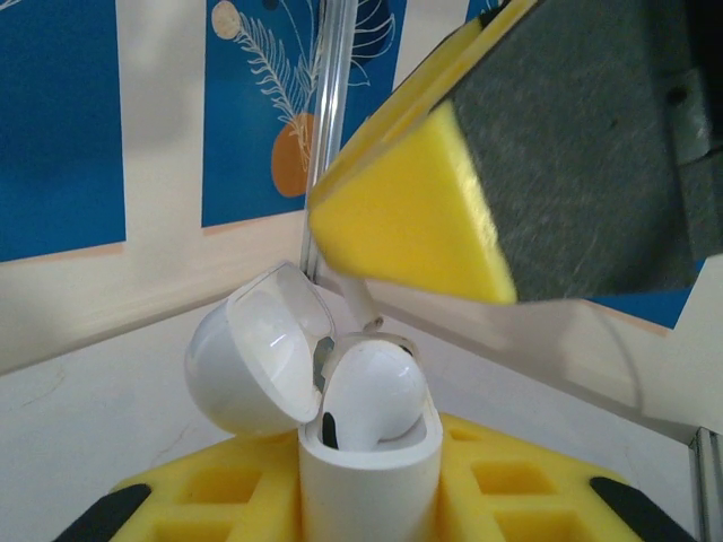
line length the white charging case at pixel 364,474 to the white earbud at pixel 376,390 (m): 0.012
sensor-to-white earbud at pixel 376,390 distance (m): 0.064
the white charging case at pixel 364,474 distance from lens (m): 0.056
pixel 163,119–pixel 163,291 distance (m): 0.262
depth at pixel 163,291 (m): 0.698
